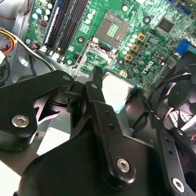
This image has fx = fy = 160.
(1) Camera-to-black fan at 187,94 range? No need to be exact. Say it as you would aloud.
Solution: seven inches
(2) In this picture, how far from the camera is the square socket at 115,29? No need to be exact. Say it as you would aloud.
Solution: ten inches
(3) Tell me the distance from the camera to point 189,170. No need to be exact. Say it as you would aloud.
Solution: four inches
(4) Which sits closer to the camera, point 188,71 or point 14,38, in this frame?
Solution: point 188,71
